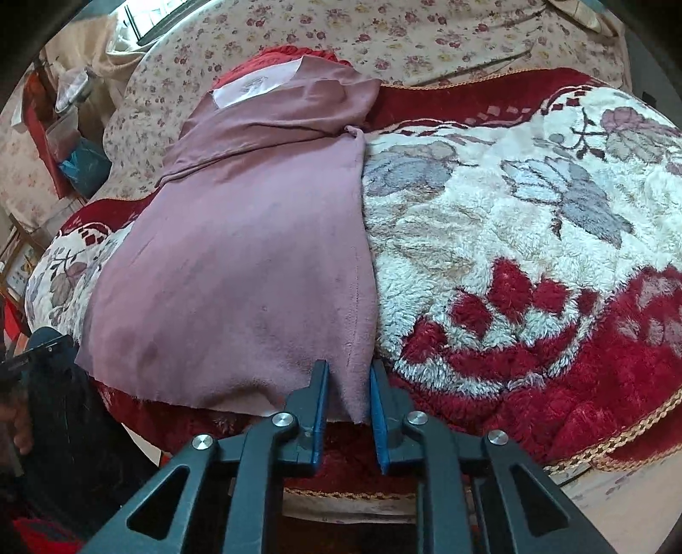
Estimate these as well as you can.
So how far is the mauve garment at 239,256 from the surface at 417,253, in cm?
12.4 centimeters
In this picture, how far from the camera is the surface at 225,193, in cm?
26.4 centimeters
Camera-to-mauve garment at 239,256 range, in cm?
18.1 centimeters
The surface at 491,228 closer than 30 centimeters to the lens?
yep
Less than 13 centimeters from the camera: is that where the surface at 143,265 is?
nope
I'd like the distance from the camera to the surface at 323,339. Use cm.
12.5 centimeters
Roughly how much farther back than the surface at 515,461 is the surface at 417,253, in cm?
9.2 centimeters
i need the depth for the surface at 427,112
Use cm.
31.9 centimeters
